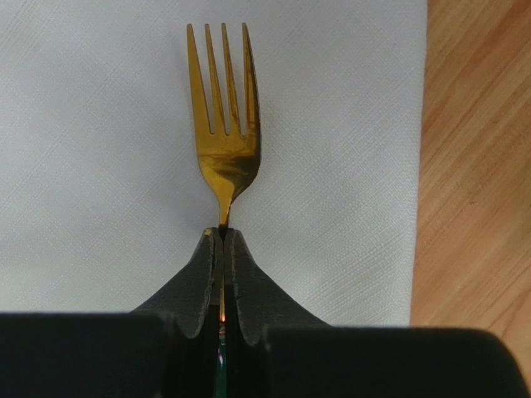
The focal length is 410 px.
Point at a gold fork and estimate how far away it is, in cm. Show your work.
Pixel: (227, 151)
Endpoints: (195, 131), (259, 125)
Apparent span = √((259 − 195)² + (131 − 125)²) = 64 px
Physical span ≈ 2.2 cm
Depth = focal length × physical span / apparent span = 410 × 2.2 / 64 = 14.1 cm
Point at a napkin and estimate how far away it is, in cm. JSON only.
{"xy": [18, 198], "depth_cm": 16.0}
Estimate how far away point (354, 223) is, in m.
0.15
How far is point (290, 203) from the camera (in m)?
0.15
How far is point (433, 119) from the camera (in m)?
0.14
